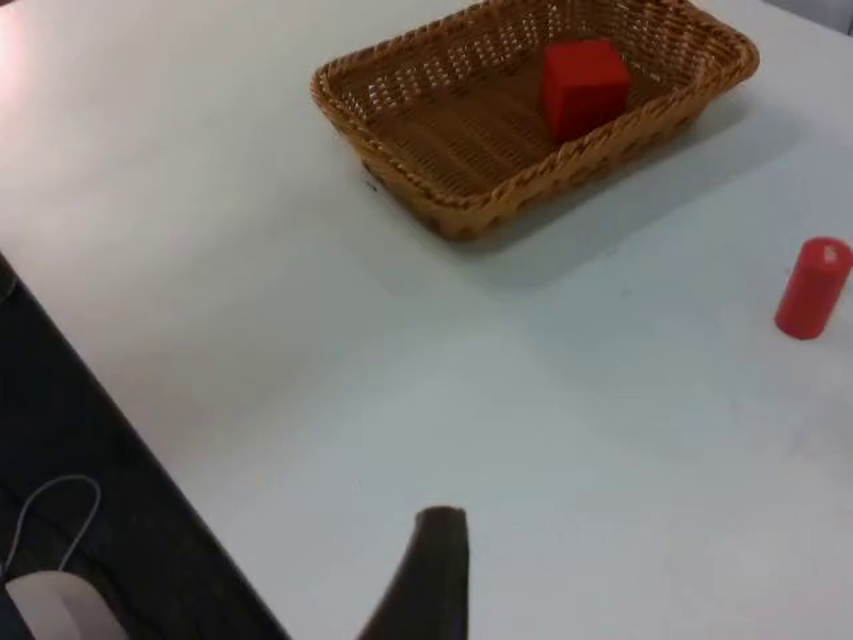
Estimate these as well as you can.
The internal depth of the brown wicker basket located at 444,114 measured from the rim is 5.3 centimeters.
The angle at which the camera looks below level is 48°.
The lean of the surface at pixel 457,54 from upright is 18°.
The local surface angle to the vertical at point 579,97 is 5°.
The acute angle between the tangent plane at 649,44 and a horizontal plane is 73°.
